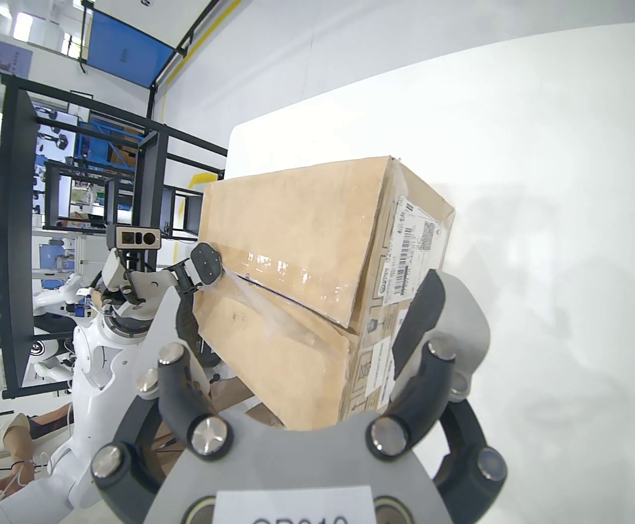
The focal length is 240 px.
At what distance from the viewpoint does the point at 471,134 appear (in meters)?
0.258

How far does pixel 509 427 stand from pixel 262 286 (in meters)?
0.292

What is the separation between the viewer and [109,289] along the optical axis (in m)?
0.248

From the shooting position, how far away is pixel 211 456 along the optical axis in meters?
0.053

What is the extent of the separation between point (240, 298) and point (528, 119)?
0.369m

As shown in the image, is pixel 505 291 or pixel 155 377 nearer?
pixel 155 377

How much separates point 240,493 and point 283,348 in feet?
0.613

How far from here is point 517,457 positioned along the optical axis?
8.46 inches

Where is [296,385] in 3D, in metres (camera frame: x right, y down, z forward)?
(-0.011, 0.115, 0.214)

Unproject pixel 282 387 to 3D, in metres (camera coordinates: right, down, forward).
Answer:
(-0.026, 0.125, 0.229)

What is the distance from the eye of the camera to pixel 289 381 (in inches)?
8.70

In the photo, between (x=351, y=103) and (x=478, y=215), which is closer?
(x=478, y=215)

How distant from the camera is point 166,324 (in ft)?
0.301

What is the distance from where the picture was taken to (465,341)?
0.238ft

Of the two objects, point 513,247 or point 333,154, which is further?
point 333,154

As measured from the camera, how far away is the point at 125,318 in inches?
12.05

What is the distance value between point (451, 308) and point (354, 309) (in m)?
0.101
